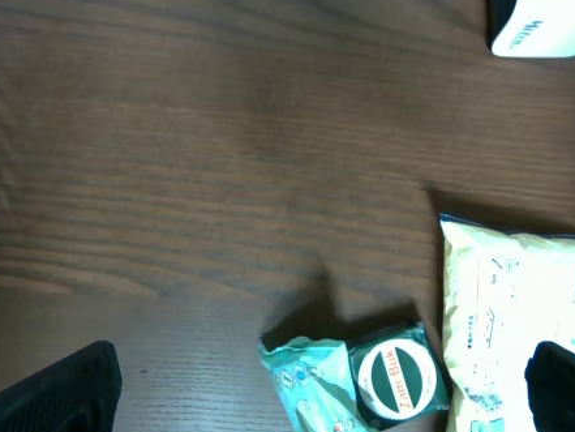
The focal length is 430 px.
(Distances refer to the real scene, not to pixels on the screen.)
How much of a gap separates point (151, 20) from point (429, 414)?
1.204ft

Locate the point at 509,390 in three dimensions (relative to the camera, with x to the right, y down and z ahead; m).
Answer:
(0.147, 0.116, 0.267)

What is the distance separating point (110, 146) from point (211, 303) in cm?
13.8

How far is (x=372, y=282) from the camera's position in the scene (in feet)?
1.045

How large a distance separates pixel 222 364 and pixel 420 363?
0.142 meters

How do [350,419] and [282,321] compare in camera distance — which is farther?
[282,321]

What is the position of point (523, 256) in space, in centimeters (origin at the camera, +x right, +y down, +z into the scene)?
(15.6, 2.7, 26.7)

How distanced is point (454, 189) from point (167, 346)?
0.810ft

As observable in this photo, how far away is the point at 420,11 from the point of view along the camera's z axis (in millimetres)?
337

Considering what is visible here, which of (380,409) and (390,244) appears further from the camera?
(390,244)

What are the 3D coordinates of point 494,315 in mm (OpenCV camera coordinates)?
(134, 64, 263)

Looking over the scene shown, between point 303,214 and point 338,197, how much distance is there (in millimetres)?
30

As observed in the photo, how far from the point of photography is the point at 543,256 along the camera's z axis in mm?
272

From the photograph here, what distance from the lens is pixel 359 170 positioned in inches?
12.82

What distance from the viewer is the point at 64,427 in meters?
0.086

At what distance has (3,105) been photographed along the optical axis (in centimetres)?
32.4

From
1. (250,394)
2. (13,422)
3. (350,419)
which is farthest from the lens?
(250,394)

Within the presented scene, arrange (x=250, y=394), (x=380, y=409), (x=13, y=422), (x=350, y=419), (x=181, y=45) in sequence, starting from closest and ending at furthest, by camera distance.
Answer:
1. (x=13, y=422)
2. (x=350, y=419)
3. (x=380, y=409)
4. (x=250, y=394)
5. (x=181, y=45)

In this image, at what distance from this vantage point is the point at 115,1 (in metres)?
0.332

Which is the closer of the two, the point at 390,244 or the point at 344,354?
the point at 344,354

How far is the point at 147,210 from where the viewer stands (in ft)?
1.048

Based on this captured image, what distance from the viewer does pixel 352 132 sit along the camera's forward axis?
1.076 feet

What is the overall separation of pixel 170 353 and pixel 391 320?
0.541 feet
